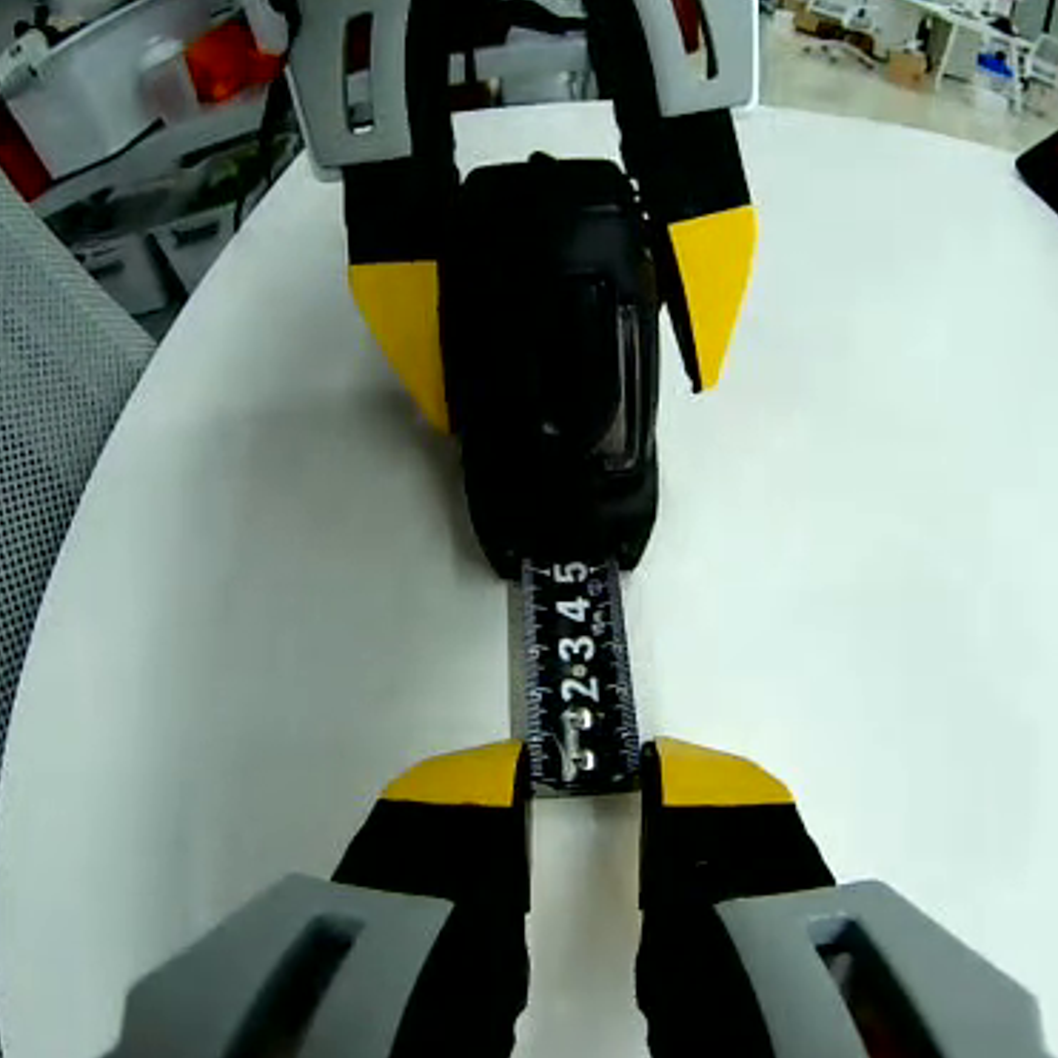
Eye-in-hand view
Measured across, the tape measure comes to 23 mm.
